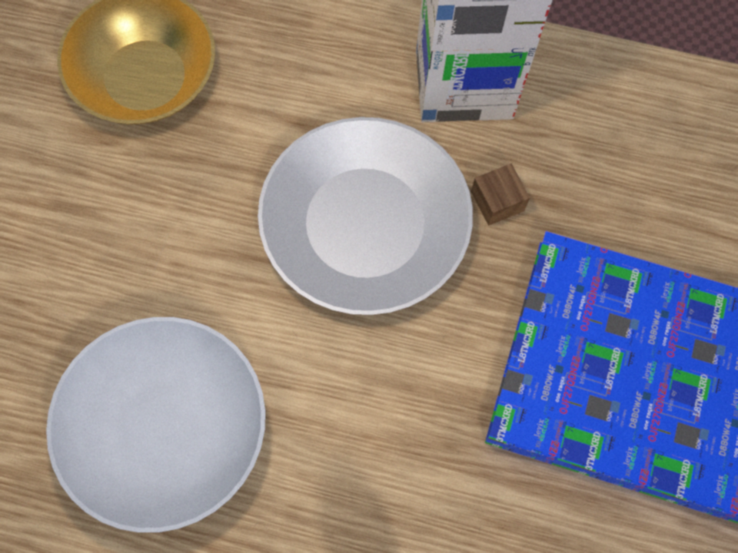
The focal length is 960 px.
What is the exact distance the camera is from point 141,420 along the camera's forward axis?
0.71 meters

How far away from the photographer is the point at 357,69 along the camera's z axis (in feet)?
2.67

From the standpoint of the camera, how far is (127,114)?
78.5 centimetres

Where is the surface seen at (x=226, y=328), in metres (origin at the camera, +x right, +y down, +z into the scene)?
(-0.109, 0.040, 0.735)

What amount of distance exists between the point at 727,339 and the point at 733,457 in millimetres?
87

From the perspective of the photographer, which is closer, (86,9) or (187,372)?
(187,372)

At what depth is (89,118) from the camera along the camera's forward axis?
31.25 inches

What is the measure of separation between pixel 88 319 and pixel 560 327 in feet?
1.18

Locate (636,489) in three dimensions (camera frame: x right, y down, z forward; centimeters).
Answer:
(19.4, 15.5, 69.5)

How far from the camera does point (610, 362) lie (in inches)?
27.84

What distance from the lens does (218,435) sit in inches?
27.70

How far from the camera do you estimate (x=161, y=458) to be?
2.288 ft

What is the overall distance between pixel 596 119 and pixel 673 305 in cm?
17.7

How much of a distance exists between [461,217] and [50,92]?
0.36 metres

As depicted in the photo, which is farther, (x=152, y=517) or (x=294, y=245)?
(x=294, y=245)

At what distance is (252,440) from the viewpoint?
682mm
